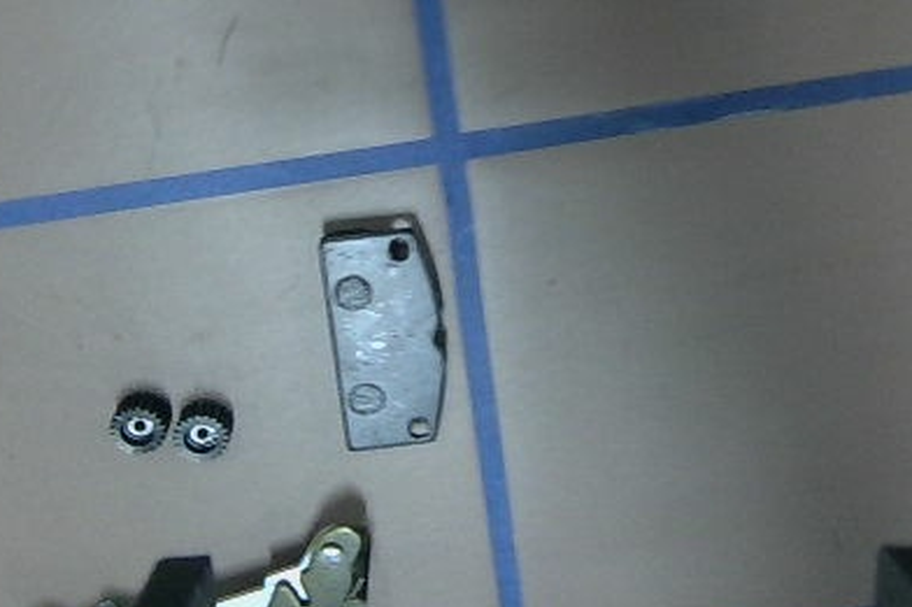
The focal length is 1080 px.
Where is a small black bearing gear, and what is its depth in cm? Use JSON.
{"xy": [140, 417], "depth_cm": 40.9}
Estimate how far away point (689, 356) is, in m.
0.421
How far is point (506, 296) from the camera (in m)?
0.407
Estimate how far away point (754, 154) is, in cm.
39.3
